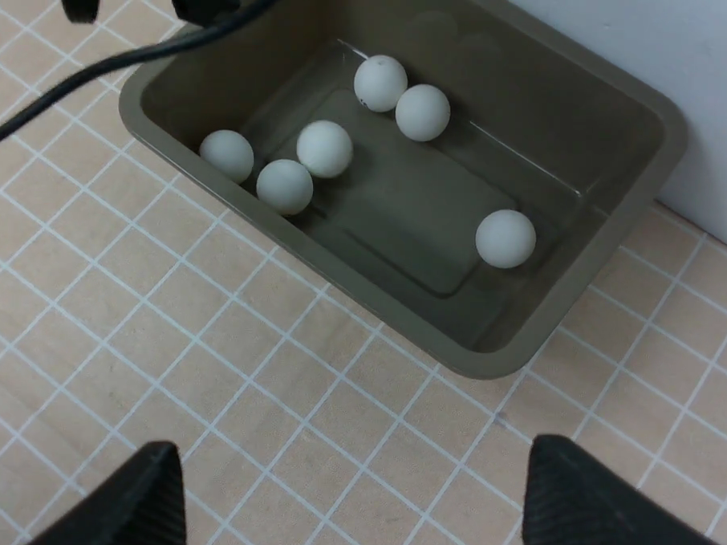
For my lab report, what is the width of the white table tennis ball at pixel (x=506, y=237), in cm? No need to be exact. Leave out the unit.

4

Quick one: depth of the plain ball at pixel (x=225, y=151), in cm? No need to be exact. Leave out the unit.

51

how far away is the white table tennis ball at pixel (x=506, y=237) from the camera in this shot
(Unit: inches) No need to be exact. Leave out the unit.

19

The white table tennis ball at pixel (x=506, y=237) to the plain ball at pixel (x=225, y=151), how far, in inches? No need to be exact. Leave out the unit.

8

